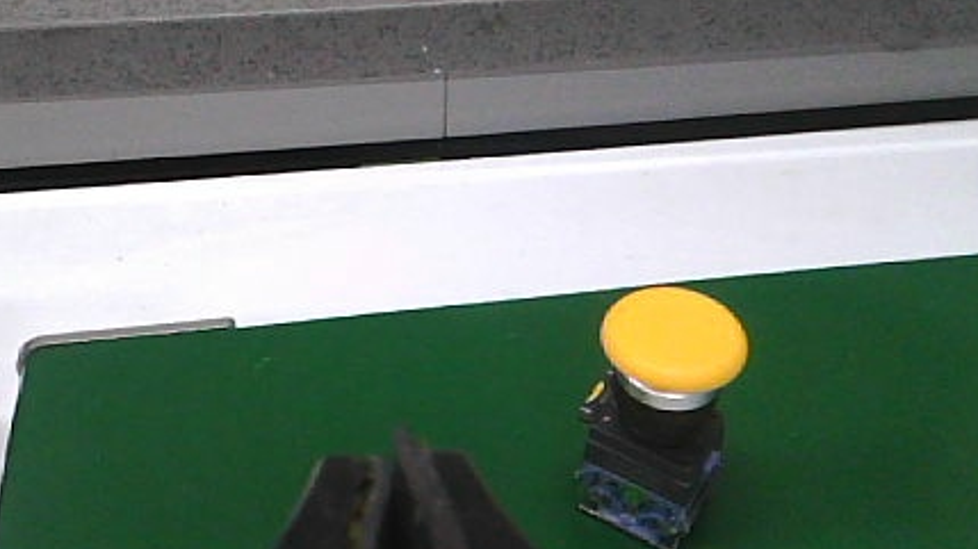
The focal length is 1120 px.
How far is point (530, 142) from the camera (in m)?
0.612
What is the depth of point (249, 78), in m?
0.558
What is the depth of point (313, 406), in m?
0.387
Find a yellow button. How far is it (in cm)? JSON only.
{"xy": [673, 338], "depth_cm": 31.0}
